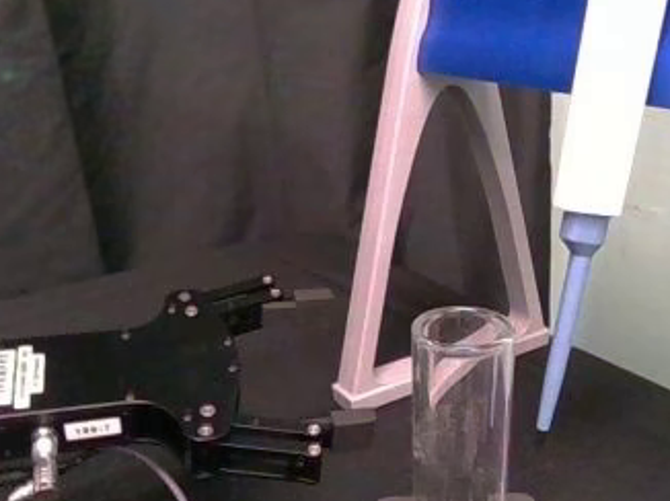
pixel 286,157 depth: 822 millimeters
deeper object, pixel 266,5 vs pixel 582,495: pixel 266,5
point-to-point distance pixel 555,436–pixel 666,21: 259 millimeters
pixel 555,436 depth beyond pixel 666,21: 161 millimeters
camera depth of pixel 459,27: 436 millimeters
